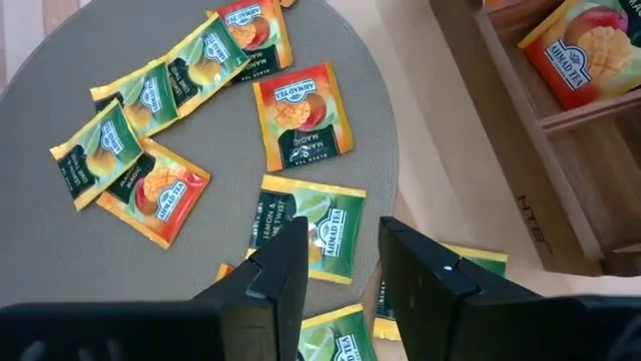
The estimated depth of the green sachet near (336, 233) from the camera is 22.1 cm.
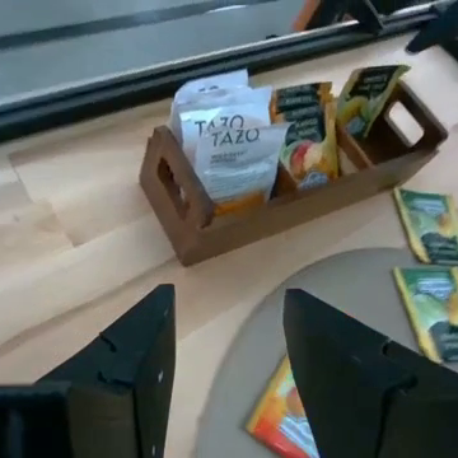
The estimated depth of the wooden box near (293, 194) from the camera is 28.6 cm.
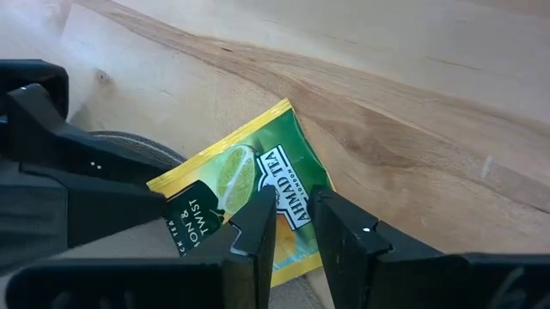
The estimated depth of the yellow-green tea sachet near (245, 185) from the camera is 11.0 cm.
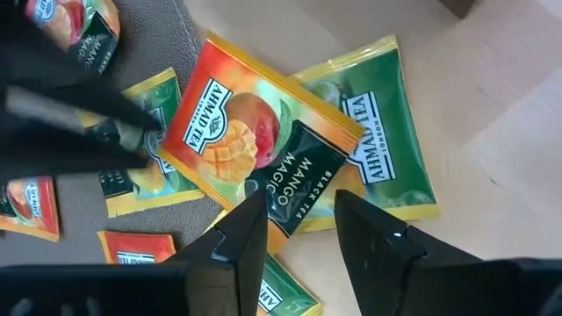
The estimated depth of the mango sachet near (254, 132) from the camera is 11.8 cm.
